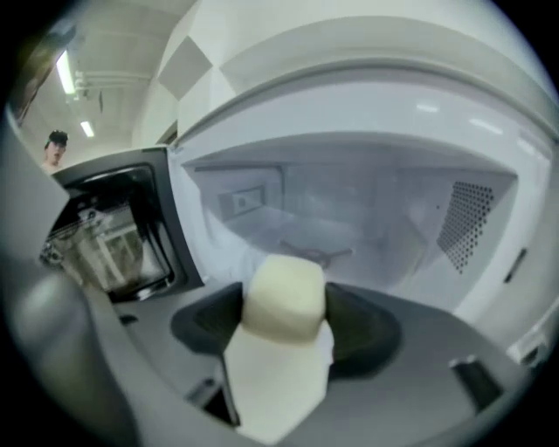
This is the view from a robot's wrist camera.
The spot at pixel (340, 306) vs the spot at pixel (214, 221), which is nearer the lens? The spot at pixel (340, 306)
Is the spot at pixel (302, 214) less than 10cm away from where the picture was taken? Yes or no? No
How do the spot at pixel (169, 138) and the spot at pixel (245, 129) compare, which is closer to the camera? The spot at pixel (245, 129)
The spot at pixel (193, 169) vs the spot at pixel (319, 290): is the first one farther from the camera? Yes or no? Yes
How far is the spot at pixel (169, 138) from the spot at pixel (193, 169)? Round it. 163cm
